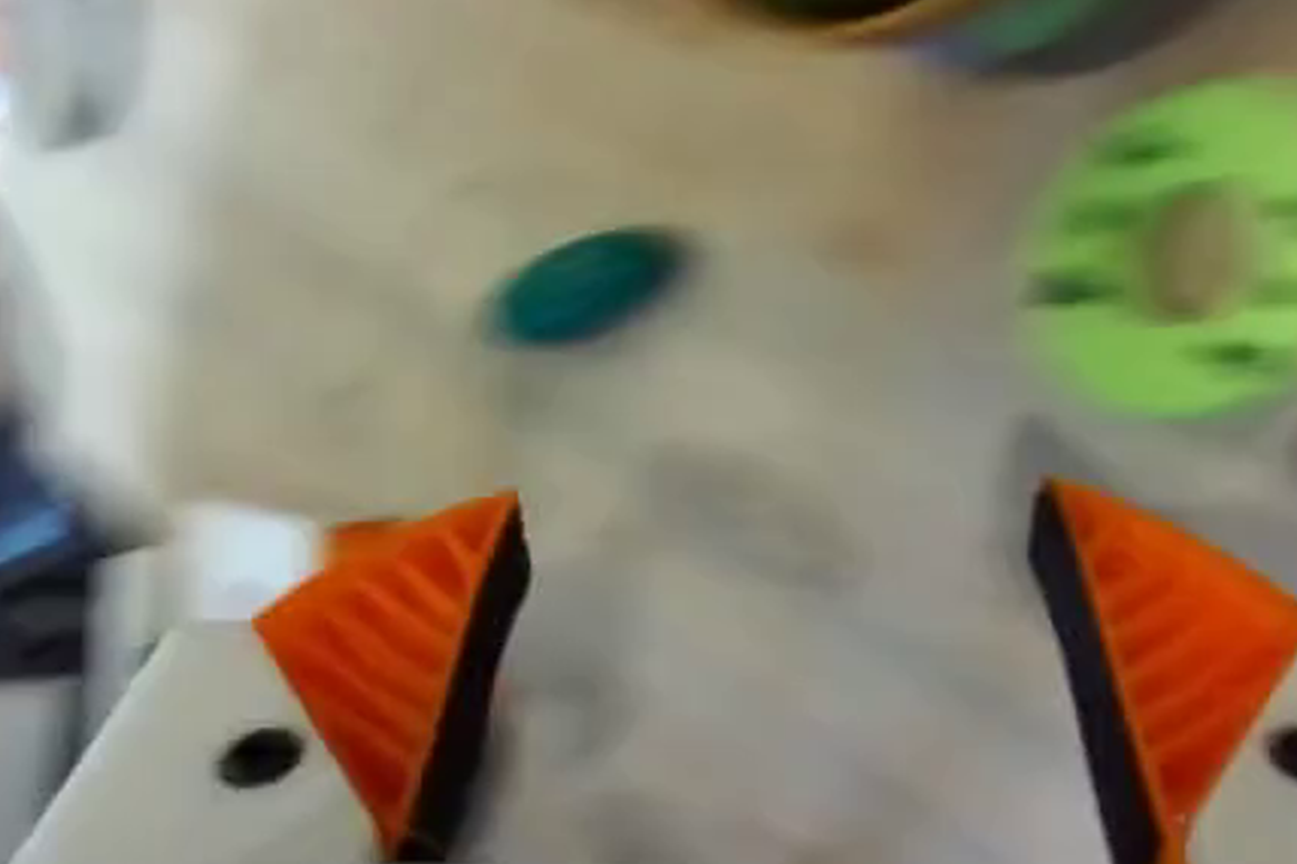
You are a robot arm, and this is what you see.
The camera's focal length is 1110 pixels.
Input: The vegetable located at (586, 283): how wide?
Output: 0.038 meters
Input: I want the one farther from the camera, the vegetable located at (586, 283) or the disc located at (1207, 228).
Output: the vegetable
